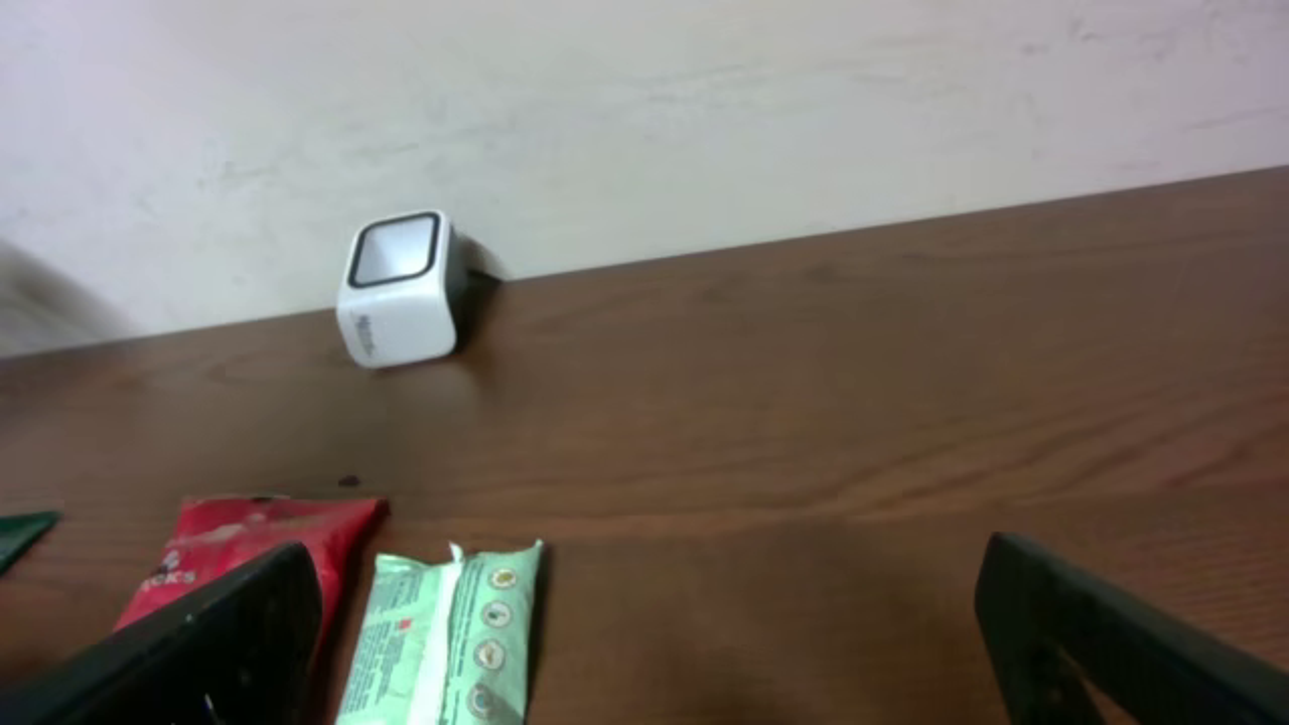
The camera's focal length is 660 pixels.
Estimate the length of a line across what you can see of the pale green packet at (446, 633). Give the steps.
Physical span ≈ 7.1 cm
Endpoints: (361, 633), (528, 633)
Span in pixels = 528 - 361 = 167 px
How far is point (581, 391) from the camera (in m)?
0.447
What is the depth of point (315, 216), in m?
0.609
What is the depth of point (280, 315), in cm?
66.6
